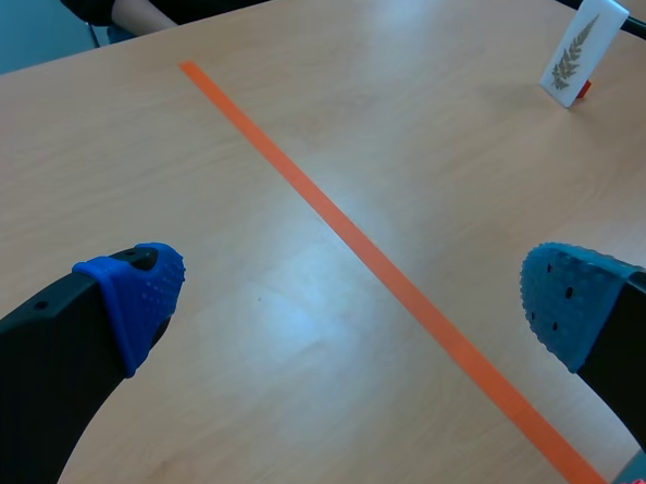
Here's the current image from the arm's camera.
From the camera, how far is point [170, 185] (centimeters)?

40.0 centimeters

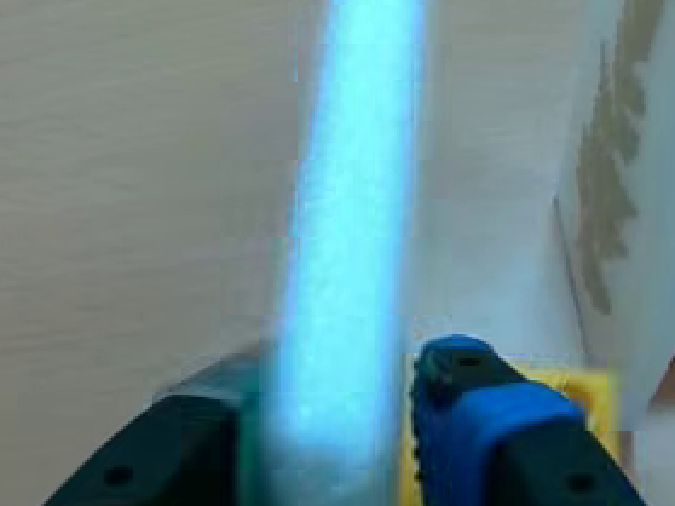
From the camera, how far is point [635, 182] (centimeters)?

13.2 centimeters

